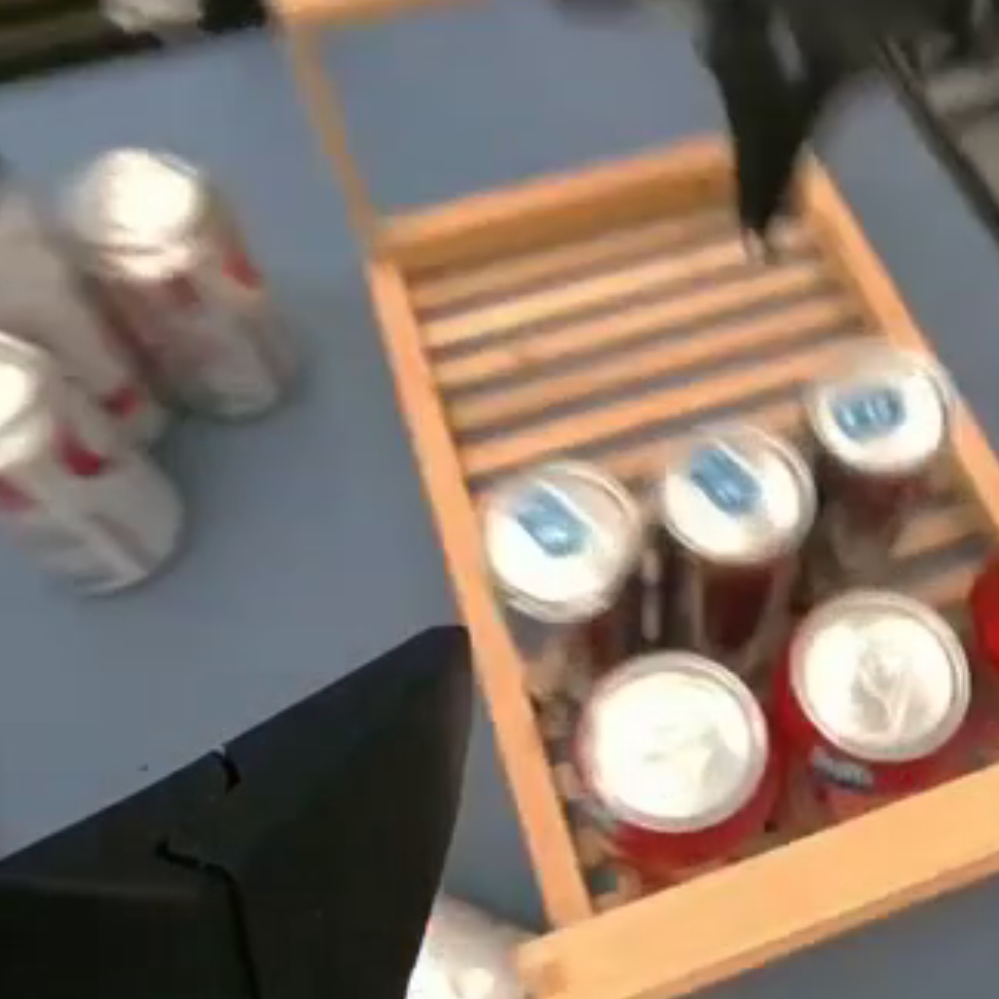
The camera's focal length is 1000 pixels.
<question>Do we move right or left to line up with the white can at x=7, y=436?
[1] left [2] right</question>
<answer>1</answer>
<question>How far away is the silver lid at x=877, y=652 from the hand's fingertips?
[1] 46 centimeters [2] 101 centimeters [3] 21 centimeters</question>
<answer>3</answer>
<question>What forward distance along the gripper's axis separates the fingertips from the white can at x=7, y=436?
[1] 13 centimeters [2] 93 centimeters [3] 49 centimeters [4] 25 centimeters</question>
<answer>4</answer>
